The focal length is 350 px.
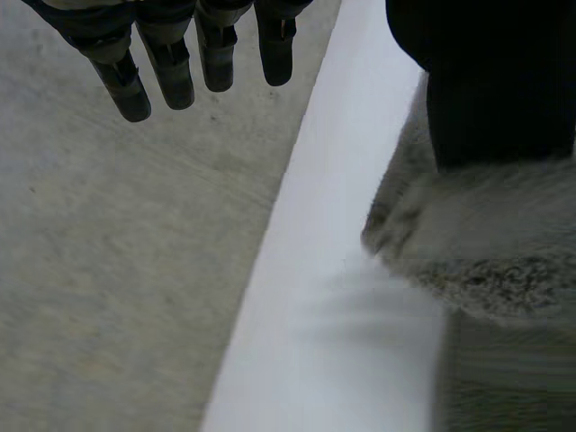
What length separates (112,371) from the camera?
0.440m

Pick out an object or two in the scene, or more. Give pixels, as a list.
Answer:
- towel (485, 261)

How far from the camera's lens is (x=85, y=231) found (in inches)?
18.37

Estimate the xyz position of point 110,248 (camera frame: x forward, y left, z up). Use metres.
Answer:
(0.476, 0.242, -0.040)

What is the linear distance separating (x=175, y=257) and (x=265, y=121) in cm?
30.0

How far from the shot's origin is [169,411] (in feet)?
1.495

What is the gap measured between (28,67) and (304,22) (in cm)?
53.9

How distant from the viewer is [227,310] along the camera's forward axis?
52.6 cm

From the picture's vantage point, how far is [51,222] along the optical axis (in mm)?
452

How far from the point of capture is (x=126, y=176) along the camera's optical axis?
511 mm

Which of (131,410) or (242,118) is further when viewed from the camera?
(242,118)

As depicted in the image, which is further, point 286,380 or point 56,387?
point 56,387

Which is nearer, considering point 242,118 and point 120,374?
point 120,374

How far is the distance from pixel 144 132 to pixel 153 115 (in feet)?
0.114

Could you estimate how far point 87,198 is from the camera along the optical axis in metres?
0.479

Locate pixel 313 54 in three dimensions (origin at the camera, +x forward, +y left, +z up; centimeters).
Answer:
(75.9, -5.3, 35.5)

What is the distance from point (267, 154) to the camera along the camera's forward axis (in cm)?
63.5

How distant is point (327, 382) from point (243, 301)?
0.266 m
